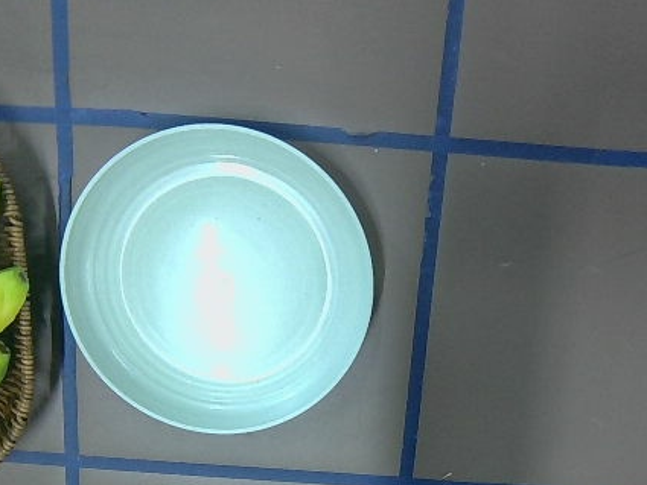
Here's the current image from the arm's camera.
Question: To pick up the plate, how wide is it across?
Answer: 0.196 metres, roughly.

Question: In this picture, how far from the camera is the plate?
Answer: Estimated at 0.465 metres.

